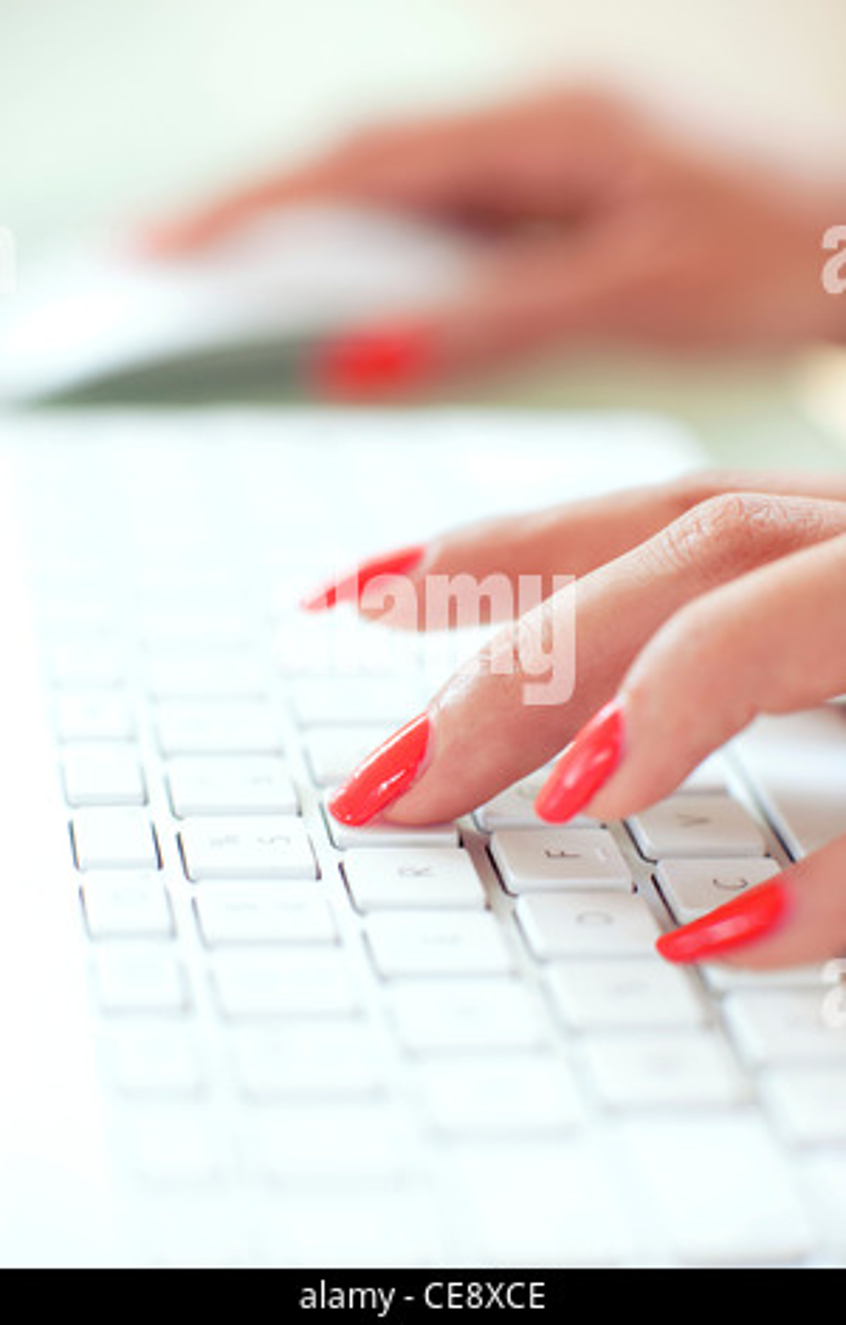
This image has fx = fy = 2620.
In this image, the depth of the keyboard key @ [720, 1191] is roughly 10.7 in.
